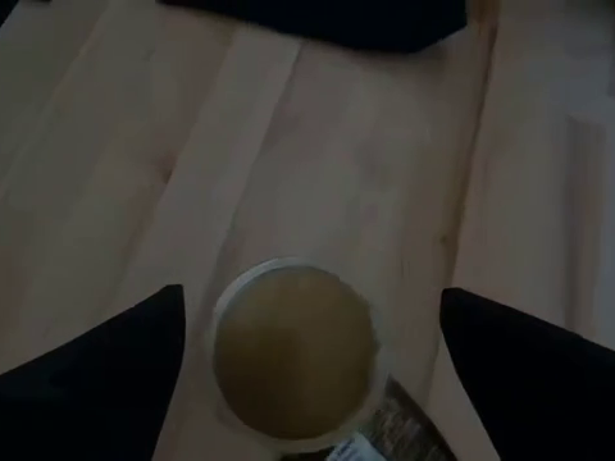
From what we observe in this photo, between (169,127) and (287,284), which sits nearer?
(287,284)

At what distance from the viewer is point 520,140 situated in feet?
0.986

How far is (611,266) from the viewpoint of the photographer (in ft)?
0.918

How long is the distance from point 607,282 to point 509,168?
3.72 inches

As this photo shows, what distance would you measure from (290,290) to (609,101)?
322mm

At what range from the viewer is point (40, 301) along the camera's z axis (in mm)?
219

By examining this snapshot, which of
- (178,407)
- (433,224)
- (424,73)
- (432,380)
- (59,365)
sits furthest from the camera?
(424,73)

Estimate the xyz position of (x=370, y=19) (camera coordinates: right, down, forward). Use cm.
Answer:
(4.5, -15.0, 29.9)

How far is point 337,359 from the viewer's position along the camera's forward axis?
127 mm

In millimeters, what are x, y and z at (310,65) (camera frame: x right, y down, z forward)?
(2, -116, 294)

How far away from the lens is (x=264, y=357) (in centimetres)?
12.3

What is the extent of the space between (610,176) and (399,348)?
7.91 inches

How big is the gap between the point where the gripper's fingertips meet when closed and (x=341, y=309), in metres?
0.024

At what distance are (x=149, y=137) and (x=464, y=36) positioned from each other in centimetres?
24.6

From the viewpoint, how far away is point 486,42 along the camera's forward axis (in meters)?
0.325

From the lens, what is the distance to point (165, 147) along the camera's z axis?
0.258 m

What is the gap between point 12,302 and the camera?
216 millimetres

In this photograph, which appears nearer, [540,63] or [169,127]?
[169,127]

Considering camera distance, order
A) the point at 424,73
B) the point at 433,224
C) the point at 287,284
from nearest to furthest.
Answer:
the point at 287,284
the point at 433,224
the point at 424,73

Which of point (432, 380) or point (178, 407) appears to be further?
point (432, 380)

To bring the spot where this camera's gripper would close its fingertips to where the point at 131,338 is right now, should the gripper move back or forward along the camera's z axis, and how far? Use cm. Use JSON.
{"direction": "back", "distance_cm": 3.6}

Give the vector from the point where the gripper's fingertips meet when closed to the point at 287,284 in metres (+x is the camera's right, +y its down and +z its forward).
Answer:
(-0.010, -0.002, 0.022)

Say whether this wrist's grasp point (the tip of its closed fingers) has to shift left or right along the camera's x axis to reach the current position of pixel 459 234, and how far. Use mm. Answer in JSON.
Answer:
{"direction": "right", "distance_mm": 92}

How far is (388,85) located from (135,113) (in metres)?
0.174

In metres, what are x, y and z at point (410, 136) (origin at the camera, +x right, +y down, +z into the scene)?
(0.069, -0.064, 0.287)

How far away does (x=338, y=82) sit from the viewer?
0.293 metres

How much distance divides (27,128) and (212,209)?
5.01 inches
